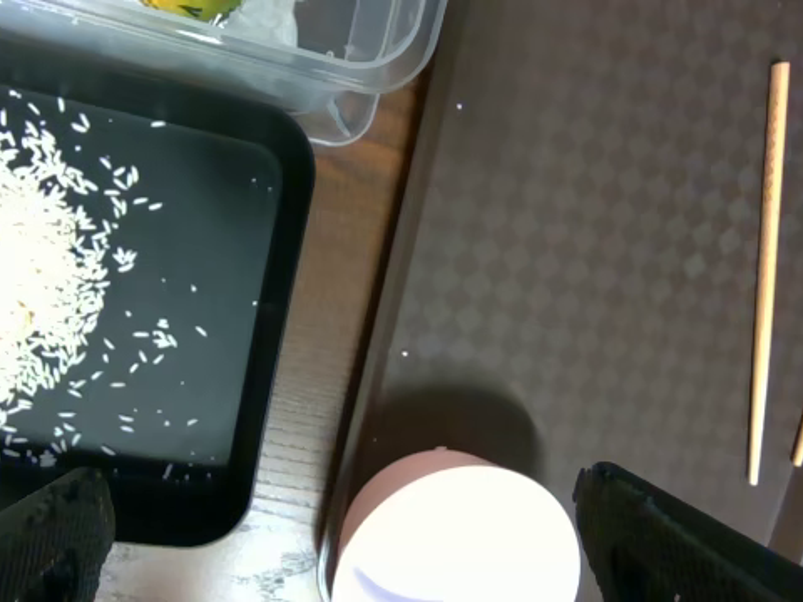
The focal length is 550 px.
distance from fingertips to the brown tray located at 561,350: 231 mm
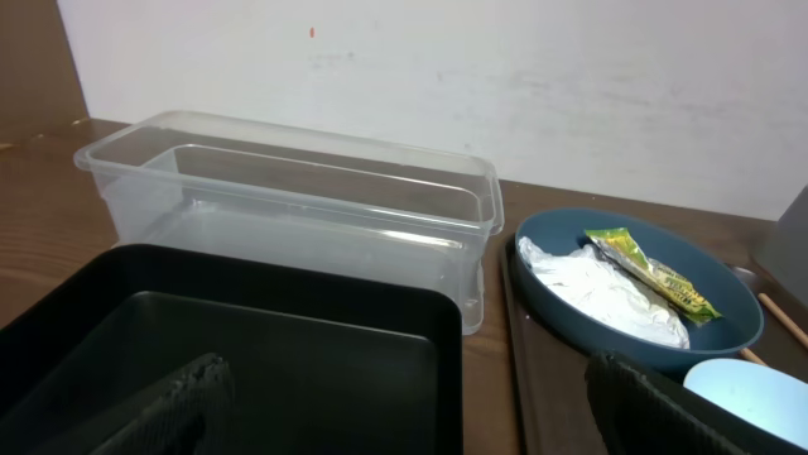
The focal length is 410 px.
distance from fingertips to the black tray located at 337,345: 226 mm
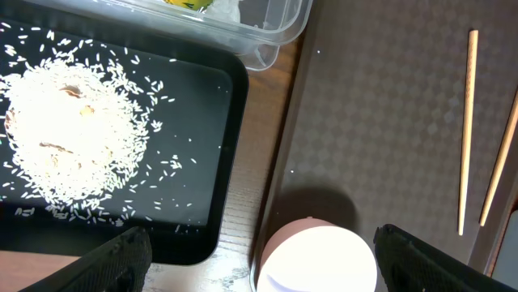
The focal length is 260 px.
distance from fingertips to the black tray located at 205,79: 189 mm
